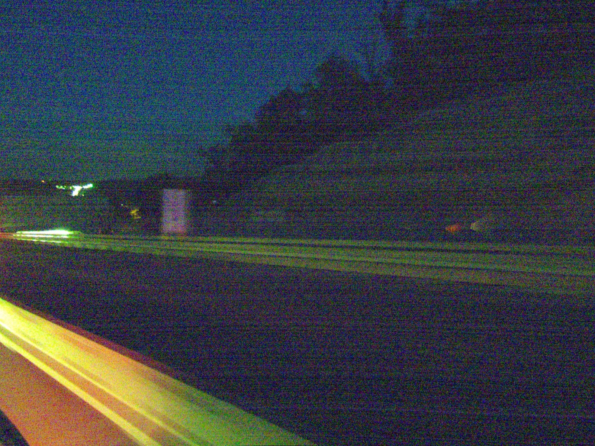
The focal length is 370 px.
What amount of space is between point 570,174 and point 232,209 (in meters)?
51.9

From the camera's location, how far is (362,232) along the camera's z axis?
47.8 metres

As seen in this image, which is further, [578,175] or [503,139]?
[503,139]

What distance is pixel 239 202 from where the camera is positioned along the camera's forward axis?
228 feet

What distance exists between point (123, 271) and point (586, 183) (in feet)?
142

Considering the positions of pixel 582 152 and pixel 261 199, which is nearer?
pixel 582 152

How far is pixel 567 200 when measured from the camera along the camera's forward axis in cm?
3864

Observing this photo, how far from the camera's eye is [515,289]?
7954 mm

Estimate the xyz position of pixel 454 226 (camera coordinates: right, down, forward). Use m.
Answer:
(16.85, 0.41, 40.84)

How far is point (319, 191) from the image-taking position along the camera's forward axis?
56.9m

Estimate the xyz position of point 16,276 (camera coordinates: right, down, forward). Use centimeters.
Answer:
(-887, 166, 1134)

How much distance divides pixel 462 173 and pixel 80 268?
42.6m

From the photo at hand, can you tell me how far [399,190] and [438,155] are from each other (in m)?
6.19

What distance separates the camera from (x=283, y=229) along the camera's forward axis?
183ft

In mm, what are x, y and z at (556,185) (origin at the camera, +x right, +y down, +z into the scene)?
(26536, -3746, 39325)

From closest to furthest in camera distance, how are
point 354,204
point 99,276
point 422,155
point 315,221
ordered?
point 99,276
point 422,155
point 354,204
point 315,221

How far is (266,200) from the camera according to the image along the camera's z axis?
63746 millimetres

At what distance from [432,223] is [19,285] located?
43.8 m

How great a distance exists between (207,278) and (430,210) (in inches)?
1614

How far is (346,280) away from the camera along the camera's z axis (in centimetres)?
949

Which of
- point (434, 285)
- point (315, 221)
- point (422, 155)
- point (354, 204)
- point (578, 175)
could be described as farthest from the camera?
point (315, 221)

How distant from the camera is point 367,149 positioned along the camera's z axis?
2122 inches
